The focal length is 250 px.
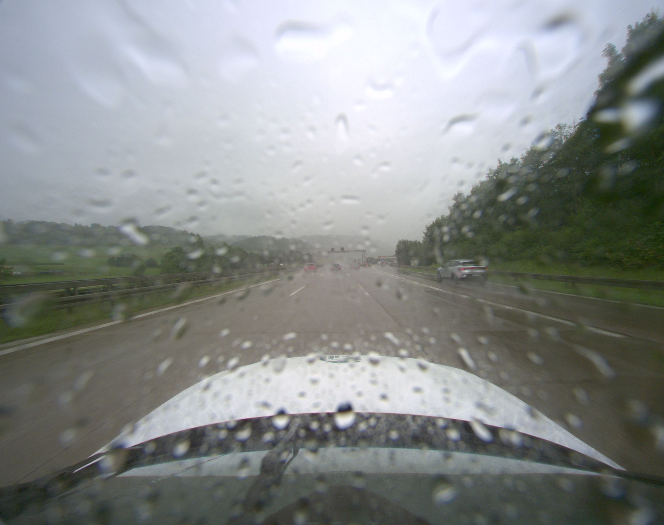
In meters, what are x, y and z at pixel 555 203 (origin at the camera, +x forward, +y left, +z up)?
(29.45, -25.97, 6.70)

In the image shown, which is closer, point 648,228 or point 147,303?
point 147,303

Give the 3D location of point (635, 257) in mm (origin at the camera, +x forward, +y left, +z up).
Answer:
(13045, -15718, 200)

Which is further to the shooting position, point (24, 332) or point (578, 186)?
point (578, 186)

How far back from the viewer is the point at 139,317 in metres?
8.66

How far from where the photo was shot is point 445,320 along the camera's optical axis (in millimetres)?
6541

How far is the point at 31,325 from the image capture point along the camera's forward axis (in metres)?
6.14

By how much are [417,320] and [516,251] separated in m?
21.7

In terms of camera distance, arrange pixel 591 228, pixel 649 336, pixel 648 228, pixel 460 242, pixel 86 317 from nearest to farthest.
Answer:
pixel 649 336
pixel 86 317
pixel 648 228
pixel 591 228
pixel 460 242

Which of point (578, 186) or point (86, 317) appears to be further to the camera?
point (578, 186)

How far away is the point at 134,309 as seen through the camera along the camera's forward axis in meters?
8.80

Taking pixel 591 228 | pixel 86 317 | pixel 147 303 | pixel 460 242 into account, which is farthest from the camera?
pixel 460 242

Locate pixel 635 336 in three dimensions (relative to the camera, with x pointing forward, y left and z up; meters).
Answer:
(4.83, -5.81, -1.45)

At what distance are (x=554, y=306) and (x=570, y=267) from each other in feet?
40.6

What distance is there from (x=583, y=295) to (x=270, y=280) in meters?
22.3

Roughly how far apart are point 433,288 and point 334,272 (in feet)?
79.9

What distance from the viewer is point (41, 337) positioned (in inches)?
230

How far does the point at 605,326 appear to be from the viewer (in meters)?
5.54

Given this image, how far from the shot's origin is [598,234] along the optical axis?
1576 cm

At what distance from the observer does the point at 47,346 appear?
5.20 metres

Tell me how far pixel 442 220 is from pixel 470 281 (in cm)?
3461

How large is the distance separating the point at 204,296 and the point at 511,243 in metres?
25.4

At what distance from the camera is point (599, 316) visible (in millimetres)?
6480
